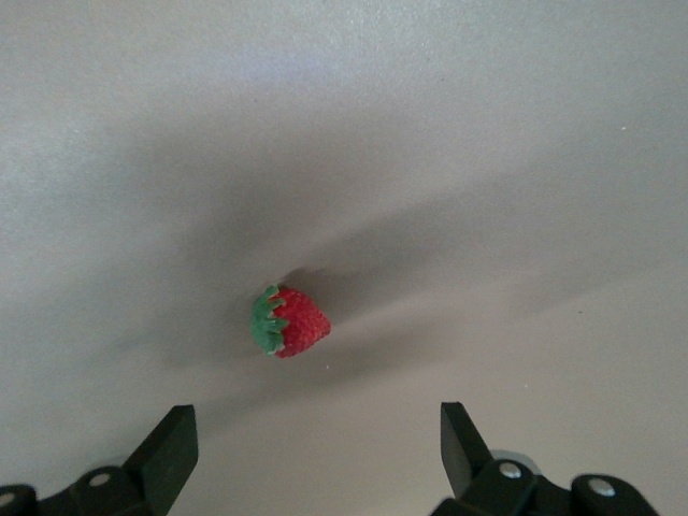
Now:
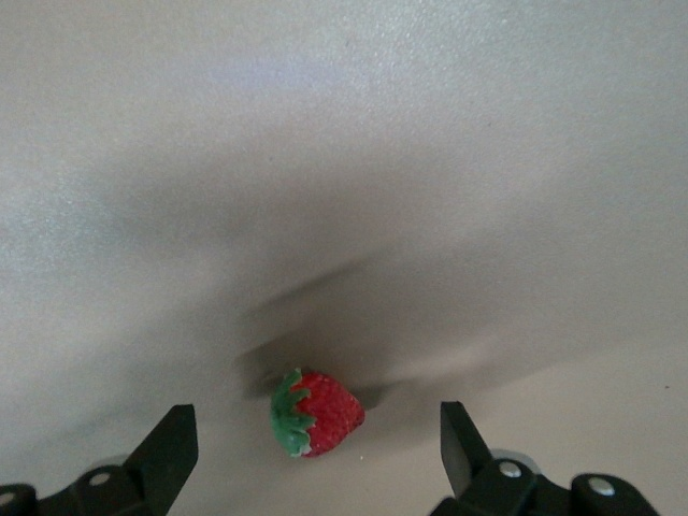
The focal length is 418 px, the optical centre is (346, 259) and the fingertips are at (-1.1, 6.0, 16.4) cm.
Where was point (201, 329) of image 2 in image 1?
[191, 259]
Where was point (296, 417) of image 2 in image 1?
[272, 320]
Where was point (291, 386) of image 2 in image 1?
[269, 297]
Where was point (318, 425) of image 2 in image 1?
[291, 327]
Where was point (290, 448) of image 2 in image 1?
[267, 347]
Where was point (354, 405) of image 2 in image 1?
[322, 317]
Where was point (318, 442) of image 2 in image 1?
[291, 341]
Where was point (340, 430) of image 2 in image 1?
[309, 333]
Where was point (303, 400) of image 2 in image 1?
[279, 307]
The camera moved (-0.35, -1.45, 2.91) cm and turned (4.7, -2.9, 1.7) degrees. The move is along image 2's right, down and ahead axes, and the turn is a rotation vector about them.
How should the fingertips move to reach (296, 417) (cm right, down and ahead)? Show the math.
In image 1: (272, 320)
Lens distortion: small
Without the rotation = (272, 320) rotated by (-4.7, 2.9, -1.7) degrees = (295, 357)
Shift in y = 357 - 417 = -60 px
Pixels from centre = 357 - 259 = 98 px
Depth = (focal length * move down - pixels from centre * move ahead) / shift = (418 * (-1.45) - 98 * 2.91) / (-60) = (-606.1 - 285.18) / (-60) = -891.28 / (-60) = 14.9 cm
Right of the camera = (x - centre x) * depth / focal length = (296 - 346) * 14.9 / 418 = -1.8 cm
Down from the camera = (y - centre y) * depth / focal length = (417 - 259) * 14.9 / 418 = 5.6 cm
Offset = (right, down, depth) - fingertips = (-1.8, 5.6, 14.9) - (-1.1, 6.0, 16.4) = (-0.7, -0.4, -1.5) cm
Would closing now pinch that exact spot? yes
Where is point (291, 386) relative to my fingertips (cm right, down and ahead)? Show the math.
In image 1: (269, 297)
Lens distortion: small
Without the rotation = (269, 297) rotated by (-4.7, 2.9, -1.7) degrees = (292, 333)
Shift in y = 333 - 386 = -53 px
Pixels from centre = 333 - 259 = 74 px
Depth = (focal length * move down - pixels from centre * move ahead) / shift = (418 * (-1.45) - 74 * 2.91) / (-53) = (-606.1 - 215.34) / (-53) = -821.44 / (-53) = 15.5 cm
Right of the camera = (x - centre x) * depth / focal length = (291 - 346) * 15.5 / 418 = -2.0 cm
Down from the camera = (y - centre y) * depth / focal length = (386 - 259) * 15.5 / 418 = 4.7 cm
Offset = (right, down, depth) - fingertips = (-2.0, 4.7, 15.5) - (-1.1, 6.0, 16.4) = (-0.9, -1.3, -0.9) cm
Would closing now pinch that exact spot? maybe
